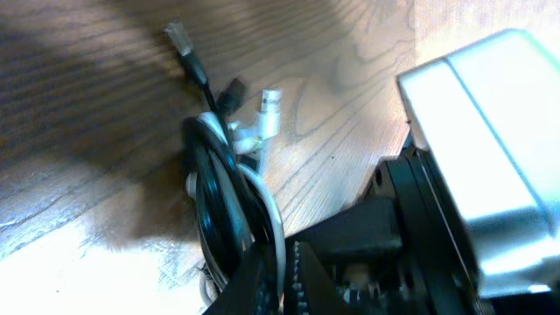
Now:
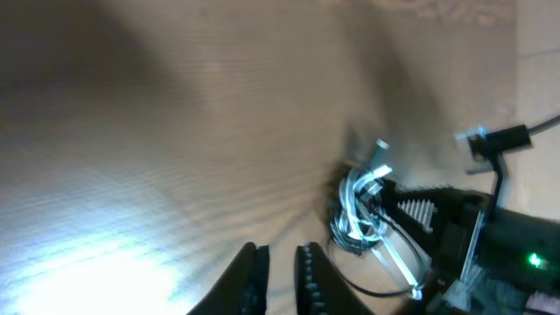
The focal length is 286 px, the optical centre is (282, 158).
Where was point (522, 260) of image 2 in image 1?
moved
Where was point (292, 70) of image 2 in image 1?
out of view
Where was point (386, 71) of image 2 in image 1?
out of view
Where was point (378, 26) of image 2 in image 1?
out of view
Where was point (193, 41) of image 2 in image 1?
out of view
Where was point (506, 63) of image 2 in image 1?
out of view
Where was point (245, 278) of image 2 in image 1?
on the gripper
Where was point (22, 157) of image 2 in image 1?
out of view
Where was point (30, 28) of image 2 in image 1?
out of view
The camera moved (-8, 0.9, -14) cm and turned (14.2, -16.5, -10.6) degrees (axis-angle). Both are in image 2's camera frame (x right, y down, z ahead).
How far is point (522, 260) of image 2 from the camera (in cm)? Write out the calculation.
Match in image 1: it moved, so can't triangulate
Depth: about 21.2 cm
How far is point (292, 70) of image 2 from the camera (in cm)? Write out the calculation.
Match in image 1: out of view, so can't triangulate
Depth: about 24.0 cm
